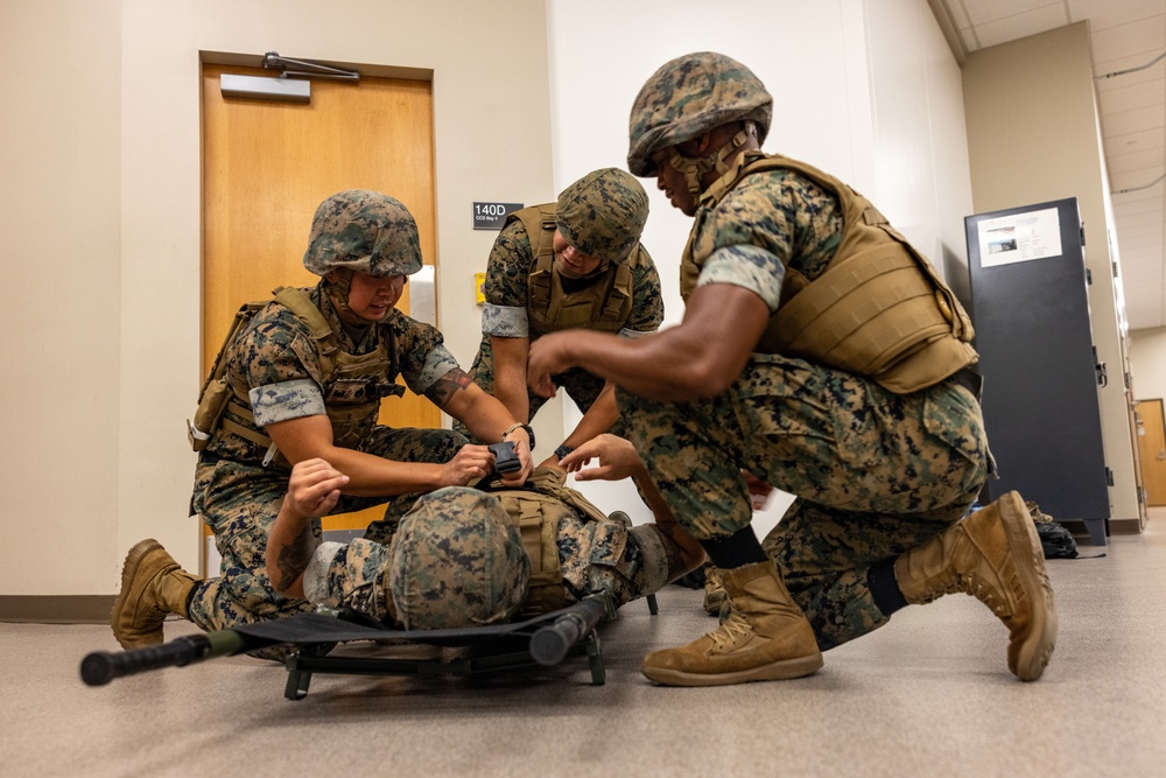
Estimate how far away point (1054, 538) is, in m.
4.21
